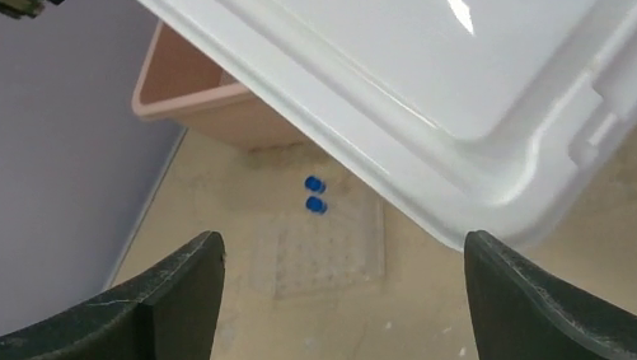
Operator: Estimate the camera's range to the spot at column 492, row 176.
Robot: about 20.3 cm
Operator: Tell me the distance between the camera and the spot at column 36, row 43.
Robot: about 67.9 cm
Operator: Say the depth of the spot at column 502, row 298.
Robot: about 11.0 cm
